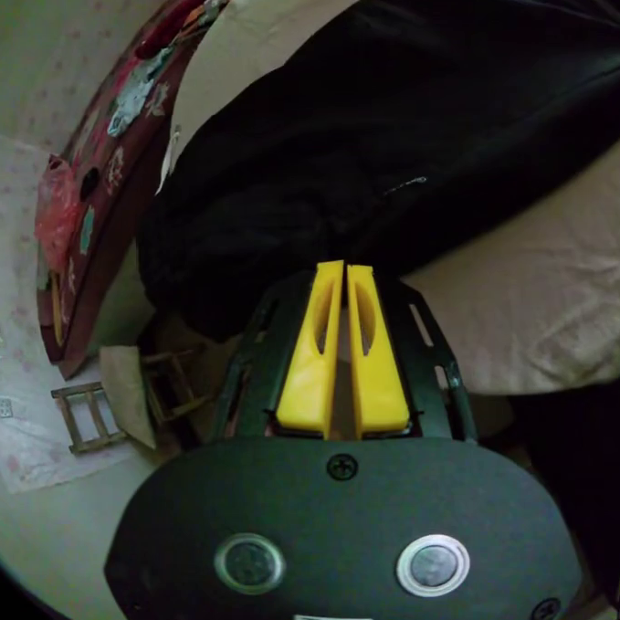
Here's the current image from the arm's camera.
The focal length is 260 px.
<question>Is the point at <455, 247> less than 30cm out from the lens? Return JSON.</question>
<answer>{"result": true}</answer>
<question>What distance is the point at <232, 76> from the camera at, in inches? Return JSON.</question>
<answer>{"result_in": 12.1}</answer>
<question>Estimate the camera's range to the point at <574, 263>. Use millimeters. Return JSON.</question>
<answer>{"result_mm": 135}</answer>
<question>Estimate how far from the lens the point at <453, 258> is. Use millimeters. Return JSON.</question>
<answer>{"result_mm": 190}</answer>
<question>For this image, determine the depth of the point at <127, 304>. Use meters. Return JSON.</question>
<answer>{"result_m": 1.252}</answer>
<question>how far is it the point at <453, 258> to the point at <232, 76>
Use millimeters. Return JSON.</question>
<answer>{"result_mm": 448}</answer>
